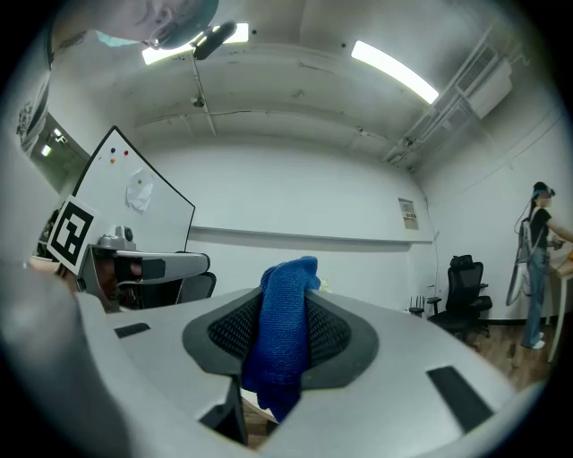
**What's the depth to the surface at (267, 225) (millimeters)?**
1440 millimeters

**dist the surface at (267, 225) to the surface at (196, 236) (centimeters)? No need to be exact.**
89 centimeters

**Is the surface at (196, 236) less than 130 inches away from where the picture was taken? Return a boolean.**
true

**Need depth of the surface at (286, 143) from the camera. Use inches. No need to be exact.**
72 inches

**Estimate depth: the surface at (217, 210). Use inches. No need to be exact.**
56 inches

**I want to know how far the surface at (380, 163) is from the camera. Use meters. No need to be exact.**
1.99 meters

